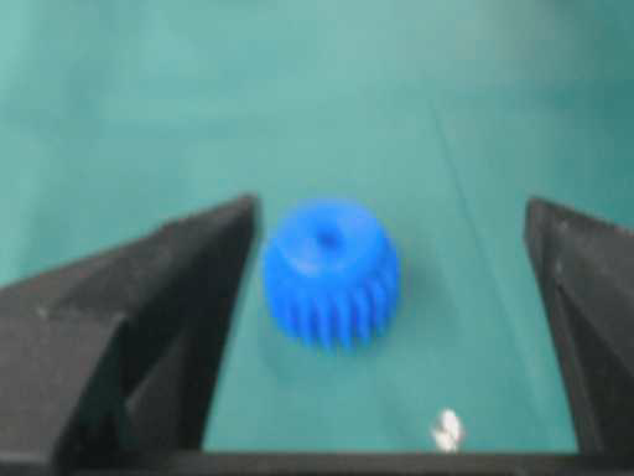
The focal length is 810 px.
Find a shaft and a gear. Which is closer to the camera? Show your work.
Shaft: pixel (448, 427), depth: about 30.5 cm
Gear: pixel (331, 273), depth: about 35.8 cm
Compare the depths: 30.5 < 35.8
Answer: shaft
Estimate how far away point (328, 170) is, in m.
0.475
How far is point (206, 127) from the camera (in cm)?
50.6
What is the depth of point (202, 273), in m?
0.122
